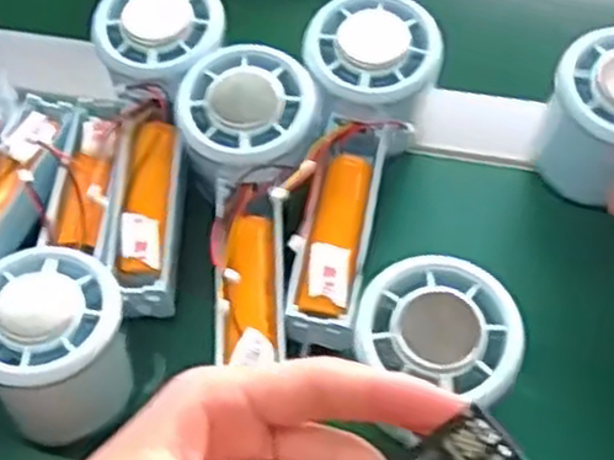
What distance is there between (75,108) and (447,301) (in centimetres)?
19.7

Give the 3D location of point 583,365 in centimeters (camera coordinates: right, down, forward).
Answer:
(11.8, 5.8, 39.2)

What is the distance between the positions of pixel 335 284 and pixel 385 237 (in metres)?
0.063

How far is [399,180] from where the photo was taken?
16.69 inches

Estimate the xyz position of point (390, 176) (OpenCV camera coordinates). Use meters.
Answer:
(0.039, -0.025, 0.422)

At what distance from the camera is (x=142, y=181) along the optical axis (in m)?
0.390

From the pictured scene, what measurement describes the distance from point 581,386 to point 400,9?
0.586ft

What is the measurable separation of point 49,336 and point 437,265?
0.462 ft

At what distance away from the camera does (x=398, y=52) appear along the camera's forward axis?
1.262 feet

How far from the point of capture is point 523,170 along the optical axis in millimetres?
422

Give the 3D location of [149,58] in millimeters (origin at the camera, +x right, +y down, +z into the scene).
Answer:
(-69, -75, 391)

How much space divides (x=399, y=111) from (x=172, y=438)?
0.182 m

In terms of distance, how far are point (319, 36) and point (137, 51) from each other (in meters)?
0.081

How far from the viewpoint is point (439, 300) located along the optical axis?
320mm

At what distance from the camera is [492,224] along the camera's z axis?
0.422m

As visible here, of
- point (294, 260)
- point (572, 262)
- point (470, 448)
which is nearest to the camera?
point (470, 448)

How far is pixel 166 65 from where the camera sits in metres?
0.389

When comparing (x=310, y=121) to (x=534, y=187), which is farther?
(x=534, y=187)

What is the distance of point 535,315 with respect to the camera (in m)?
0.404

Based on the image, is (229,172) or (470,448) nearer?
(470,448)

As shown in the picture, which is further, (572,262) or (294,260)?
(572,262)

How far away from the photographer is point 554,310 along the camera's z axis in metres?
0.403

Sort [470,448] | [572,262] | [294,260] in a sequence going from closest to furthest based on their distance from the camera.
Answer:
1. [470,448]
2. [294,260]
3. [572,262]
